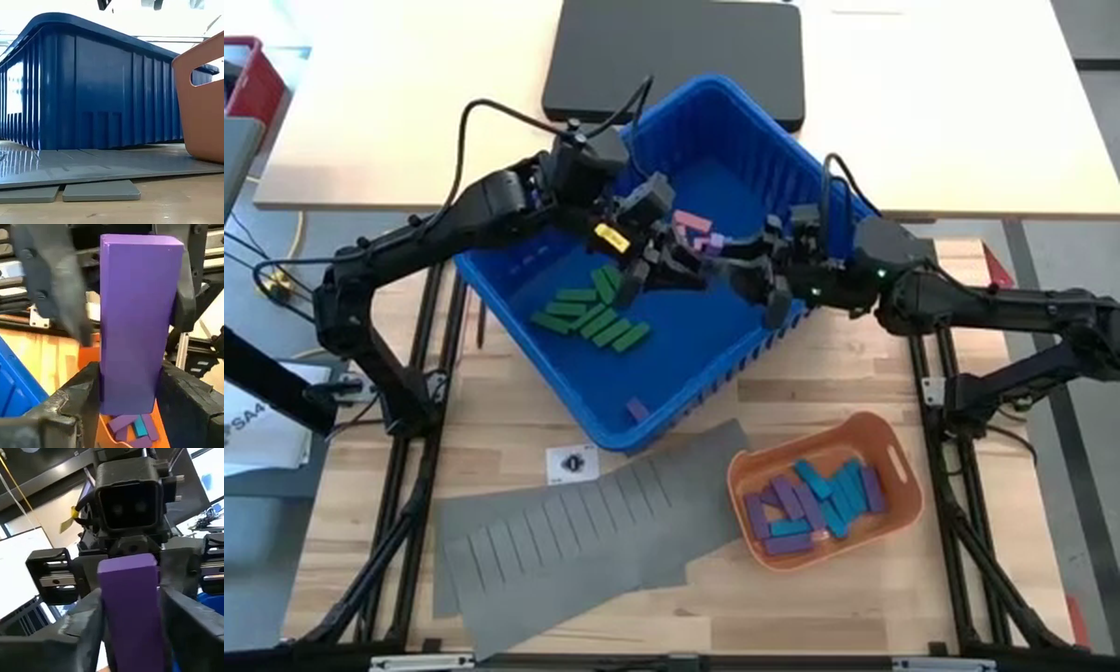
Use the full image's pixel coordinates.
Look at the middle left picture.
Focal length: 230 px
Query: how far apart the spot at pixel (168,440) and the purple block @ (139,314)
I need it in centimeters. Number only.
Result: 4.9
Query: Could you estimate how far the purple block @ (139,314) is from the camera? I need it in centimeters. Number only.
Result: 8.5
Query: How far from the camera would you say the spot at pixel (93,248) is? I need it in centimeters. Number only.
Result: 14.5
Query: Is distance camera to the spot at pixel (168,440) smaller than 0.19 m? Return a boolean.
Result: True
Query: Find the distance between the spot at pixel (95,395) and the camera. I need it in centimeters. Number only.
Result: 8.3
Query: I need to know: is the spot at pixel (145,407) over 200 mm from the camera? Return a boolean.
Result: False
